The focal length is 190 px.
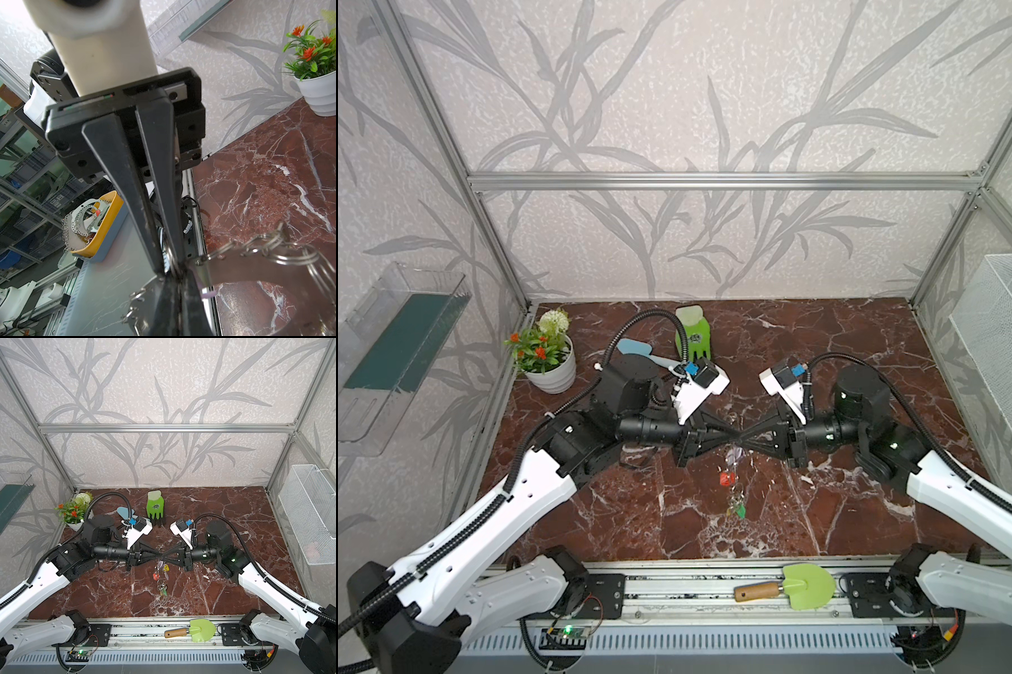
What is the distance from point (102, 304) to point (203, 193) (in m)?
0.404

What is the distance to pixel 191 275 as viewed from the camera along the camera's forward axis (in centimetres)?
8.5

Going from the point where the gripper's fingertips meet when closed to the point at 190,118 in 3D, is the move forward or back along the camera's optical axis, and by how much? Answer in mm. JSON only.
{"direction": "forward", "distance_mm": 41}

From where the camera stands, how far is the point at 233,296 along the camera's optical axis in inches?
13.13

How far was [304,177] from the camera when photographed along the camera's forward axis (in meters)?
0.391

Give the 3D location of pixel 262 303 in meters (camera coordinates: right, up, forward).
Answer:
(0.155, -0.206, 0.299)

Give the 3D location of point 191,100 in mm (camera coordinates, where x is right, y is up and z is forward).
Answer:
(17, 44, 133)

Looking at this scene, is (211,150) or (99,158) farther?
(211,150)

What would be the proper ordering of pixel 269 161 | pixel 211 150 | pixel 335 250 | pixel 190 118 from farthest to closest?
pixel 211 150 > pixel 269 161 > pixel 335 250 > pixel 190 118

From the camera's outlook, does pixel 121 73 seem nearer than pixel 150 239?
No

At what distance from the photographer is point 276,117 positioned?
1.889 ft

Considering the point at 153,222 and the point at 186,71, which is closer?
the point at 153,222

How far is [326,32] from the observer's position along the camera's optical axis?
39.2cm

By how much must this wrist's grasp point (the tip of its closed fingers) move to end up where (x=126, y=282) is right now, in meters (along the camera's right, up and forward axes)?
(-0.117, -0.243, 0.431)

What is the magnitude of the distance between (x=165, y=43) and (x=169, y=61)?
0.088m

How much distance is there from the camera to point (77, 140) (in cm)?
11.7

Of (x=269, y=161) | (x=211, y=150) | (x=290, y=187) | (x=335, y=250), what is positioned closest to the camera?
(x=335, y=250)

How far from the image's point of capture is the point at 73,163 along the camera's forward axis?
5.18 inches

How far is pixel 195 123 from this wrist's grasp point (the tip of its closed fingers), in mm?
95

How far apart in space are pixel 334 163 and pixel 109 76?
45.6 centimetres

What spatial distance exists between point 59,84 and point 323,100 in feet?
1.721

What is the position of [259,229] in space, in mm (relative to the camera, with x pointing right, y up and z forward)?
(191, -119, 384)

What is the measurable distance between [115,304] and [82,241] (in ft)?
1.011

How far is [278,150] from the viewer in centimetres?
48.7

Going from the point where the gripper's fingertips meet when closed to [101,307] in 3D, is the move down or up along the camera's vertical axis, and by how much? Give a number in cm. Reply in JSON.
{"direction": "down", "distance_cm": 30.6}

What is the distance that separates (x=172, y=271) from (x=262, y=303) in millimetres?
310

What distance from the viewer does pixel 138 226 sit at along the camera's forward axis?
8.7cm
